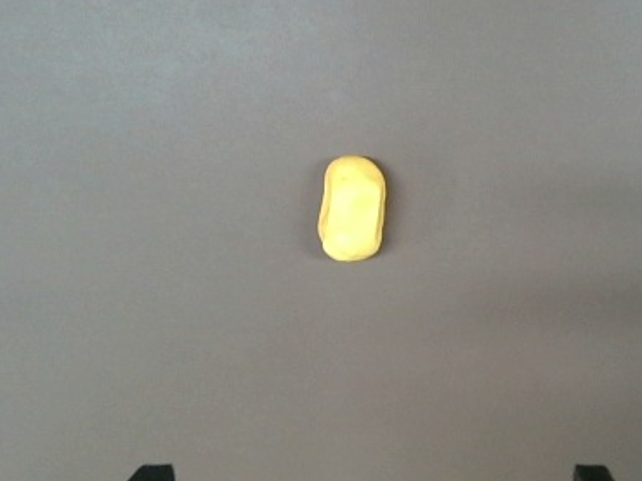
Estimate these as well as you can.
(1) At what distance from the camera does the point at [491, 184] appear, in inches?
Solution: 23.6in
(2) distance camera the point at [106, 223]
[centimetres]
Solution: 66.4cm
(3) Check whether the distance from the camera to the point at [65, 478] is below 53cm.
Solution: No
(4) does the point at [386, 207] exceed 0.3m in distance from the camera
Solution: Yes
